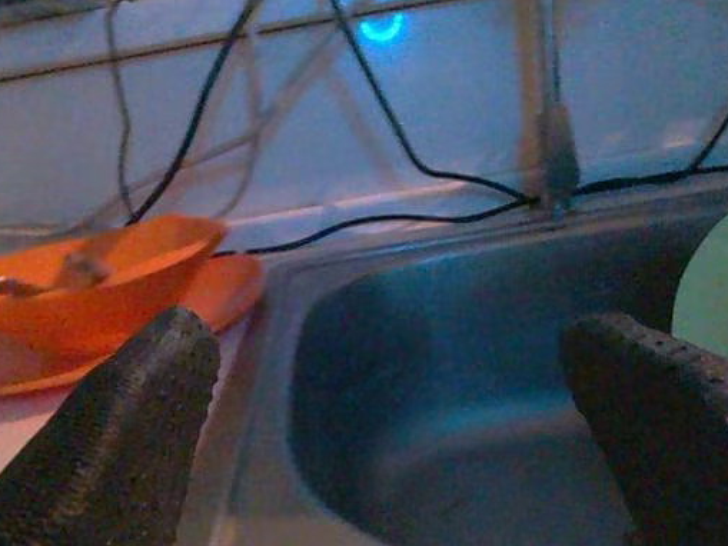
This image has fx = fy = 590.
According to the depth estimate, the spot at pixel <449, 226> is 21.3 in from the camera.
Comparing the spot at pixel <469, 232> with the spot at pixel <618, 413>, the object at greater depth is the spot at pixel <469, 232>.
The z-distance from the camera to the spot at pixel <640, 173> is 22.5 in.
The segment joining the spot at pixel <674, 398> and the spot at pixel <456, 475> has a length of 15.9 in.
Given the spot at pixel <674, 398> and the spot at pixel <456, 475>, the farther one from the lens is the spot at pixel <456, 475>.
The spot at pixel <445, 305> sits 19.1 in from the camera.
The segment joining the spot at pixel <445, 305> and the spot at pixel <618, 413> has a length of 15.7 in.
